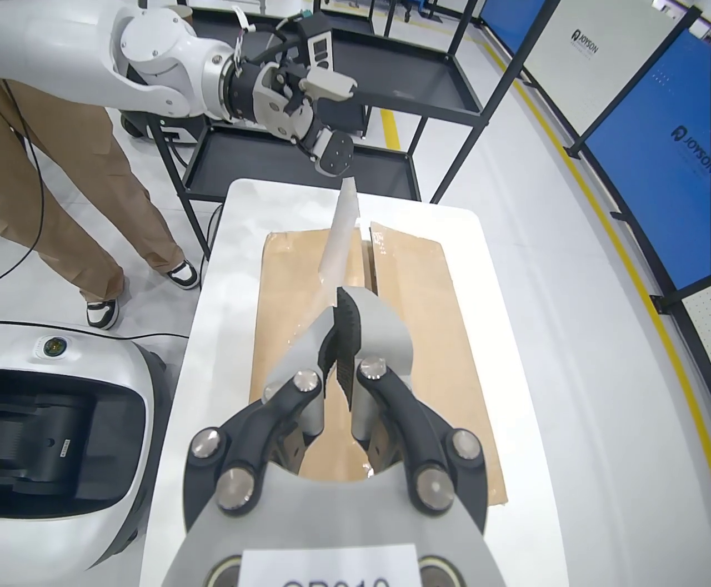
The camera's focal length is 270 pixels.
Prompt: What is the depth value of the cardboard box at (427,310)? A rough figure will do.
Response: Roughly 32 centimetres from the viewpoint.

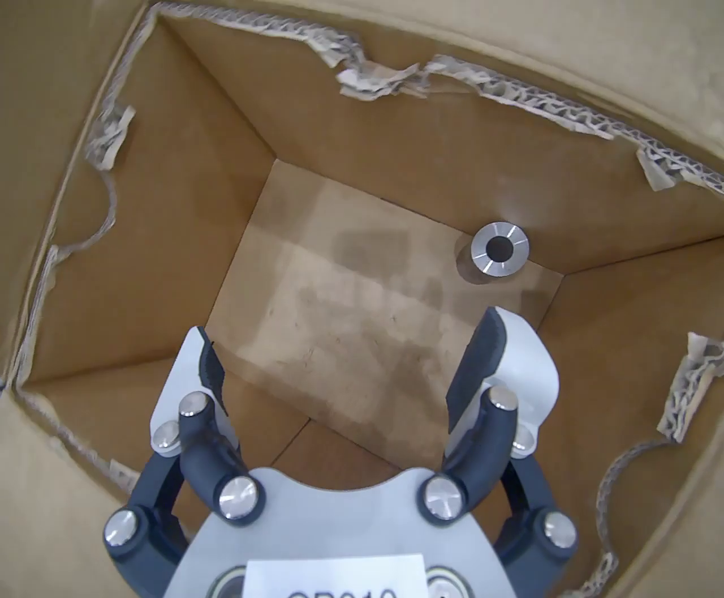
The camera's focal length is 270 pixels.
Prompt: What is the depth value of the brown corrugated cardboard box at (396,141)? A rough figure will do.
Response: Roughly 17 centimetres from the viewpoint.

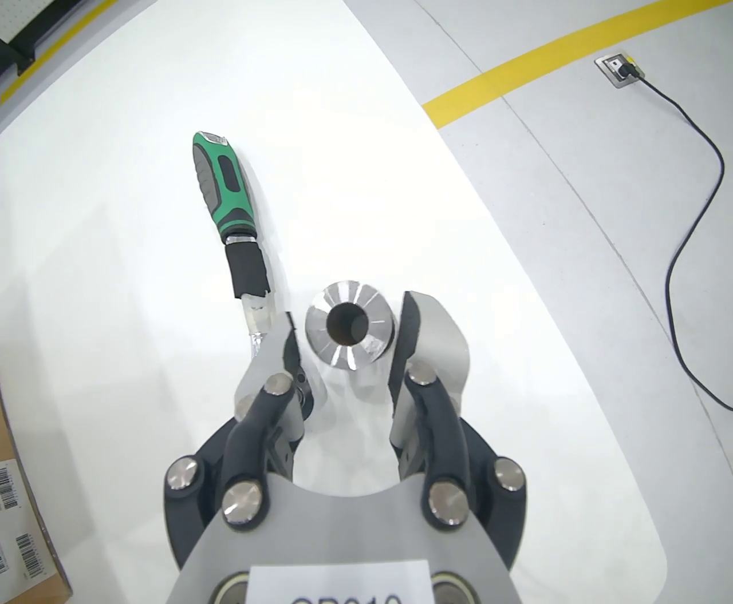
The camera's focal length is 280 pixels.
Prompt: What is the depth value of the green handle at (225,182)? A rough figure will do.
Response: Roughly 17 centimetres from the viewpoint.

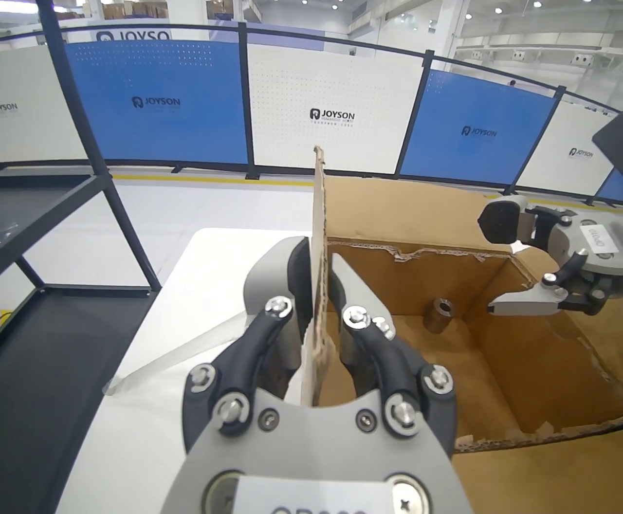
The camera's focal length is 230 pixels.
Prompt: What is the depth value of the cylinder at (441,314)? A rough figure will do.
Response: Roughly 36 centimetres from the viewpoint.

